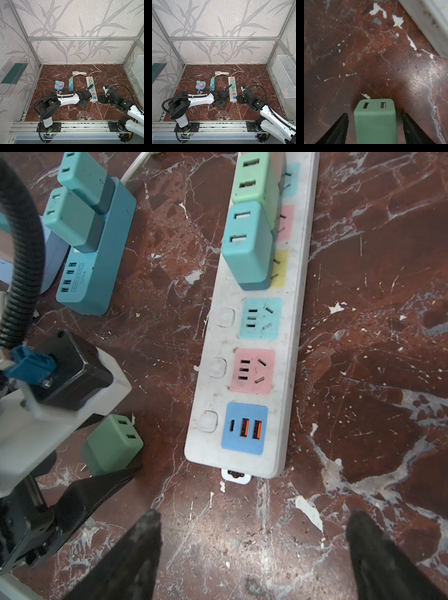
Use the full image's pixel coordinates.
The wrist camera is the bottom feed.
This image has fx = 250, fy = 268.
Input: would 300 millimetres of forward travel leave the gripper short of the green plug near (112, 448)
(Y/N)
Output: N
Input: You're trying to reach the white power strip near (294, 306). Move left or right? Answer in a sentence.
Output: To grasp the white power strip near (294, 306), the jaws have to slide right.
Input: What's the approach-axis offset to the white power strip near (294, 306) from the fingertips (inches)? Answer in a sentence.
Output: Only counting the approach direction, the white power strip near (294, 306) is forward of the fingertip plane by 5.6 inches.
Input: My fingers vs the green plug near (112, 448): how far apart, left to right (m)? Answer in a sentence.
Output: Measured left/right from the fingertips, the green plug near (112, 448) sits 0.124 metres left.
